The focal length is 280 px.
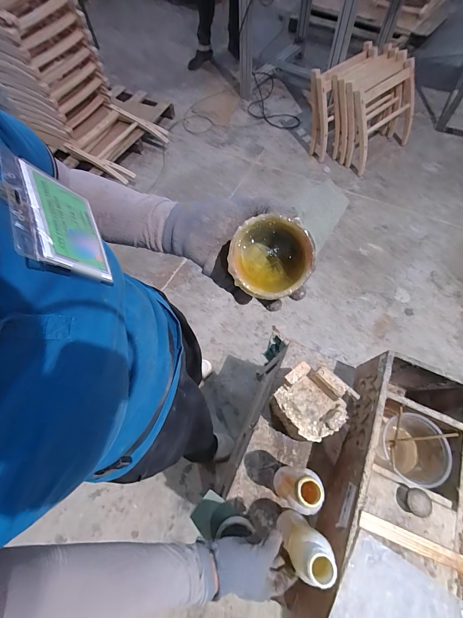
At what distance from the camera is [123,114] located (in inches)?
80.56

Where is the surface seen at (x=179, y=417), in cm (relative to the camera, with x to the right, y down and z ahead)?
(-8.6, 17.7, 47.2)

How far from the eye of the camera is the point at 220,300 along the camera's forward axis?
1461 mm

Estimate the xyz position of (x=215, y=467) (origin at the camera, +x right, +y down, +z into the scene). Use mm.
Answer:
(-66, 625, 1152)

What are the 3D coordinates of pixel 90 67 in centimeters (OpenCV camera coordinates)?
(-107.3, -183.8, 206.6)

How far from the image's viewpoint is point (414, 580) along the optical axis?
0.420 m

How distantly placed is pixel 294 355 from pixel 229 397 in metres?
0.618

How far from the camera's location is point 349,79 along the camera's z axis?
68.51 inches

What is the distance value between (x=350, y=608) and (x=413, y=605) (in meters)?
0.087

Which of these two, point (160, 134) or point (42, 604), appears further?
point (160, 134)

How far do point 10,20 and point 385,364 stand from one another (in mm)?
2526

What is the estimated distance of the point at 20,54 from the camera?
161.6cm

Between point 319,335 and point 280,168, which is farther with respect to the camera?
point 280,168

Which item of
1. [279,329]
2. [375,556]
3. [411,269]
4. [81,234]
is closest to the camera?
[81,234]

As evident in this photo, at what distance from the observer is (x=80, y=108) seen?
2185 mm

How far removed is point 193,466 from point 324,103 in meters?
2.150

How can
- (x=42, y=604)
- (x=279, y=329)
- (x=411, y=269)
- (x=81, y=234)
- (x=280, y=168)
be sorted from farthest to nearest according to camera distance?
(x=280, y=168), (x=411, y=269), (x=279, y=329), (x=42, y=604), (x=81, y=234)

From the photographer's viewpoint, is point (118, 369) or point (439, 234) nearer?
point (118, 369)

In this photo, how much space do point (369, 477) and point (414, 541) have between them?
0.095m

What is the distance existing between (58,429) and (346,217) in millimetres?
1803

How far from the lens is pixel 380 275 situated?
1516 millimetres

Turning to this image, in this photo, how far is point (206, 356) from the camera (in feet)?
4.408

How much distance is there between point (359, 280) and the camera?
1501 mm
